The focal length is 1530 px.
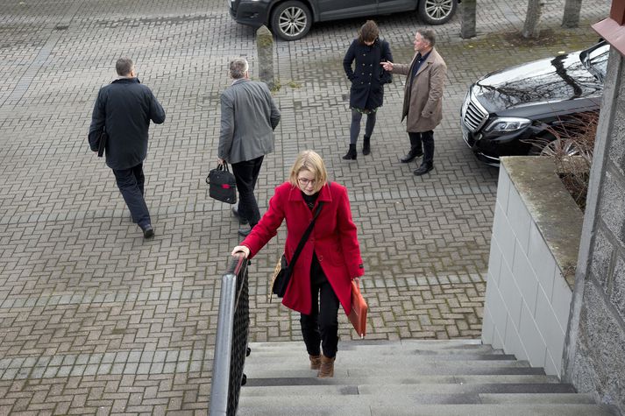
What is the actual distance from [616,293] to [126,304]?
7114mm

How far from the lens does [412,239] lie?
14.9 m

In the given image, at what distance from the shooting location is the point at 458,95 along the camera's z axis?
21.8m

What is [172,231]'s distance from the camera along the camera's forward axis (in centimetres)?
1559

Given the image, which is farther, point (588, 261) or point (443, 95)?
point (443, 95)

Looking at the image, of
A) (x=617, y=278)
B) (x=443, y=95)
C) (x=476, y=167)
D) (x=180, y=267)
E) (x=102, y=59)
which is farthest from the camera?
(x=102, y=59)

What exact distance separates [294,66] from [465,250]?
11002mm

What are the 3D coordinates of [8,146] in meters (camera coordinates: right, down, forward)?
(-3.99, -0.81, 20.14)

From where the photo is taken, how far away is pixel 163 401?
421 inches

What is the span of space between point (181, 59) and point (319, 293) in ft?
56.6

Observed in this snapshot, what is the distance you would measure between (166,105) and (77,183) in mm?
4790

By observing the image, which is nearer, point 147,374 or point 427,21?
point 147,374

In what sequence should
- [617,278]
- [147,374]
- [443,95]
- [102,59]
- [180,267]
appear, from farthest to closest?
[102,59] > [443,95] > [180,267] > [147,374] > [617,278]

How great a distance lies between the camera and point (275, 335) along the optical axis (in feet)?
40.2

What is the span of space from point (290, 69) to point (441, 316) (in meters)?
12.6

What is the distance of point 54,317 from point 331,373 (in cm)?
390

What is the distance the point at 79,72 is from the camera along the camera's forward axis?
2548 cm

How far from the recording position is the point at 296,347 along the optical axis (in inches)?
454

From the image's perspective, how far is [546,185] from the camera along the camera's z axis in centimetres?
970

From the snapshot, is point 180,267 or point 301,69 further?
point 301,69

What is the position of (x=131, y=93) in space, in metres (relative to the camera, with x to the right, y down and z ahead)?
(-1.69, -1.07, 14.33)

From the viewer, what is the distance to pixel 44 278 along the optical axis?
14102 millimetres

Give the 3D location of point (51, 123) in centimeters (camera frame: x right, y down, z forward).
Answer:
(-365, -118, 2144)
